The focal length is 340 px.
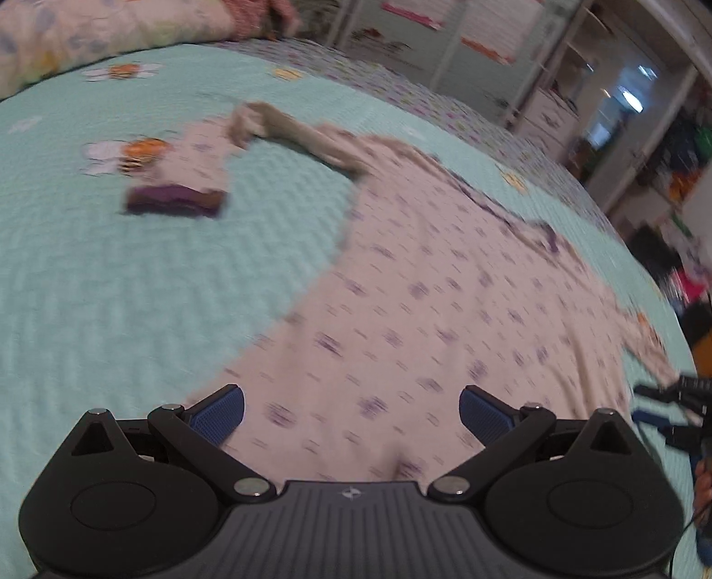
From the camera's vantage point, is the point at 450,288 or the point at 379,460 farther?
the point at 450,288

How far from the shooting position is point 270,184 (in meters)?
0.304

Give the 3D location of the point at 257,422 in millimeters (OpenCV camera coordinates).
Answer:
(-48, 63, 150)

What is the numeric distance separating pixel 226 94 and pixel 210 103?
60 mm

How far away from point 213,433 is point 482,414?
0.093 m

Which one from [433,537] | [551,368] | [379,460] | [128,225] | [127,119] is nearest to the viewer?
[433,537]

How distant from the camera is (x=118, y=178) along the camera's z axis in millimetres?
238

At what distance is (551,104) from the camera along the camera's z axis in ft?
5.809

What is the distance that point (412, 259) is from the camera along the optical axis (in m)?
0.290

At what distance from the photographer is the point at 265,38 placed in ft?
3.363

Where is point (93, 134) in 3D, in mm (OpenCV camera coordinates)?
(-300, -184, 272)

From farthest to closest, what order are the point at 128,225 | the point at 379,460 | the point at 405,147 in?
the point at 405,147 > the point at 128,225 > the point at 379,460

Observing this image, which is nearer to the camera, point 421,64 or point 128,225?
point 128,225

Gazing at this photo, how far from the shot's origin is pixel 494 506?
4.9 centimetres

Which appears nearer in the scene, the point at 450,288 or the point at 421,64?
the point at 450,288

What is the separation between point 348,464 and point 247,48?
3.710 ft

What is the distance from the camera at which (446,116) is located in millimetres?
905

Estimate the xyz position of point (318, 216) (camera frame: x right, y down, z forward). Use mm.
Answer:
(-33, -65, 293)

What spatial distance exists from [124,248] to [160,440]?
17.5 cm

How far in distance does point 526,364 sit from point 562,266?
25.8 centimetres

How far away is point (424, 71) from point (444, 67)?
0.450ft

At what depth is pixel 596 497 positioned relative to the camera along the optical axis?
4.4 cm

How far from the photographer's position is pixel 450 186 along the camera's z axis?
453 millimetres
